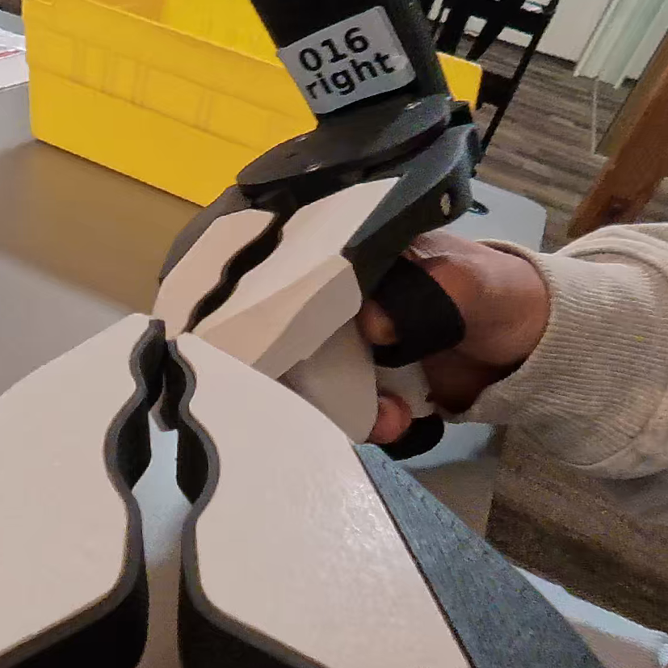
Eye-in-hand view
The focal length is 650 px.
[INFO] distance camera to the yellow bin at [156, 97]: 0.404 m
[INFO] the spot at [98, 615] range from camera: 0.063 m
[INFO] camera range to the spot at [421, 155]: 0.200 m
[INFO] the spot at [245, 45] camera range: 0.568 m
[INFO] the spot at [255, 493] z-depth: 0.084 m
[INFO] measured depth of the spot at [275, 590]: 0.071 m
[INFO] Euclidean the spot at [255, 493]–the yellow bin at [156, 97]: 0.378 m
